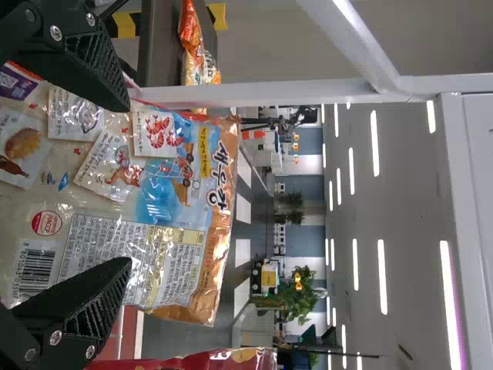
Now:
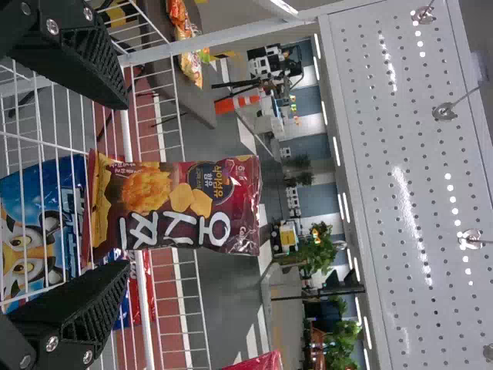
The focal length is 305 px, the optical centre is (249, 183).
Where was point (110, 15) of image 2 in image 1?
[117, 22]
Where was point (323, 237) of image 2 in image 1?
[305, 283]
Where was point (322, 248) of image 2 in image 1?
[302, 295]
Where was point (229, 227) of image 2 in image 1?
out of view
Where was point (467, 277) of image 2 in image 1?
out of view
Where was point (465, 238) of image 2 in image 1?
out of view
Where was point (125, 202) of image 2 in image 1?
out of view
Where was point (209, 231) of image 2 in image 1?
out of view
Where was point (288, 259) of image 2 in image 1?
[265, 301]
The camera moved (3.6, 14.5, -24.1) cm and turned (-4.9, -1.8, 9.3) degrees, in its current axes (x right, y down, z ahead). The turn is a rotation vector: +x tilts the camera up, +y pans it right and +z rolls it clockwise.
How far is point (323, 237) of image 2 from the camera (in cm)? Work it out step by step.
In image 1: (305, 283)
Lens distortion: small
With the camera's turn undone = (305, 283) rotated by (4.9, 1.8, -9.3) degrees = (327, 245)
Disparity in y = 245 - 237 = 8 px, too small to triangulate
Depth ≈ 742.8 cm
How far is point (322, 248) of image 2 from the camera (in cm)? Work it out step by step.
In image 1: (302, 295)
Lens distortion: small
With the camera's turn undone = (302, 295) rotated by (4.9, 1.8, -9.3) degrees = (325, 256)
Disparity in y = 256 - 248 = 8 px, too small to triangulate
Depth ≈ 738.5 cm
